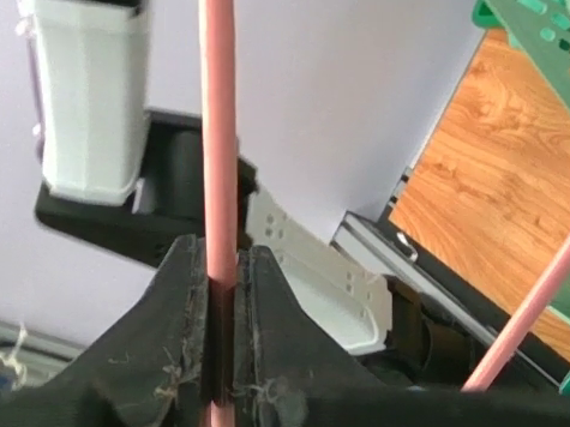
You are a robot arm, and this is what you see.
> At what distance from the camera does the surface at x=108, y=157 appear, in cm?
That's 43 cm.
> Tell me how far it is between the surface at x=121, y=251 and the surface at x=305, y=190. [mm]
Just about 521 mm.
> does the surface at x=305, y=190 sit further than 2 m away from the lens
No.
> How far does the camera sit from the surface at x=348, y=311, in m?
Roughly 0.63 m from the viewpoint.
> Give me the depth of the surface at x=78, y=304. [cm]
Approximately 94 cm.
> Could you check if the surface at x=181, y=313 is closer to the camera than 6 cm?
No.
